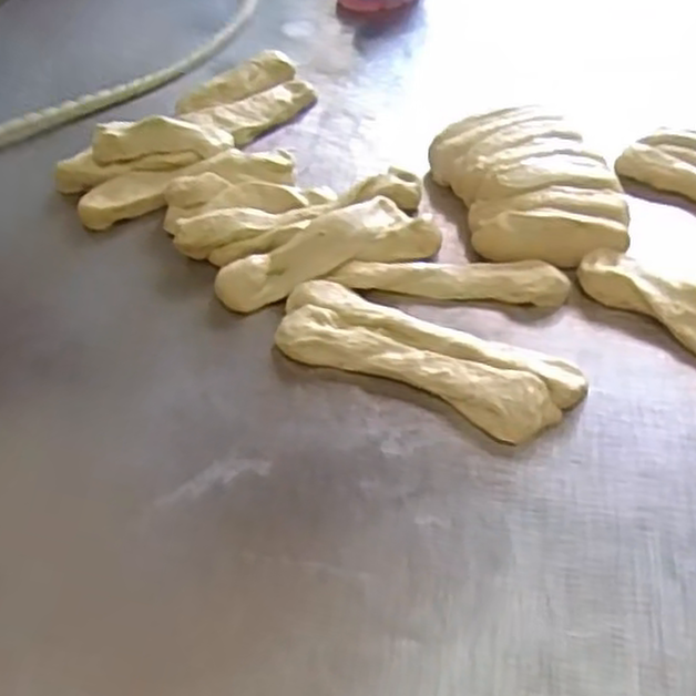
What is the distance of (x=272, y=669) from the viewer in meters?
0.42

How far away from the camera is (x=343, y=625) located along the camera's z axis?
1.432 ft

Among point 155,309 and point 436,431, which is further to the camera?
point 155,309

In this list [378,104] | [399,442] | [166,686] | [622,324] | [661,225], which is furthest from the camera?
[378,104]

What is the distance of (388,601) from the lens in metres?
0.45

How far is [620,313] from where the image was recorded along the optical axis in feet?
1.93

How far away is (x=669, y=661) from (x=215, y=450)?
27.7 centimetres

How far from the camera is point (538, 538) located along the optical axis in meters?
0.47

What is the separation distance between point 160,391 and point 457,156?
304 mm

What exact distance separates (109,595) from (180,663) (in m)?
0.06

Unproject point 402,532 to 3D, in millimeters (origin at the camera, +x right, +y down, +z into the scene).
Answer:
(31, 105, 473)

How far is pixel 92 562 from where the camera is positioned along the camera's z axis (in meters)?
0.47

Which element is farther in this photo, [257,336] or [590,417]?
[257,336]

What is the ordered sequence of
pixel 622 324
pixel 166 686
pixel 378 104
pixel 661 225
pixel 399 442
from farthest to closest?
1. pixel 378 104
2. pixel 661 225
3. pixel 622 324
4. pixel 399 442
5. pixel 166 686

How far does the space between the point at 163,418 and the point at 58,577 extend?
12.0 centimetres

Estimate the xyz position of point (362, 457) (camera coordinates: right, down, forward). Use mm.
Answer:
(9, 67, 509)

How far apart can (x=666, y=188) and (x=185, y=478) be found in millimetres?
439

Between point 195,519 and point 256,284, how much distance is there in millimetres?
186

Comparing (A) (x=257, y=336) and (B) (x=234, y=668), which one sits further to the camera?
(A) (x=257, y=336)

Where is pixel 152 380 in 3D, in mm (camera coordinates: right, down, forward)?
(-132, 22, 562)

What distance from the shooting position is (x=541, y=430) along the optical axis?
20.11 inches

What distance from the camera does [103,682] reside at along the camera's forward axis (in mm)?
424

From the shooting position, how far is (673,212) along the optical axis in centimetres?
67.0
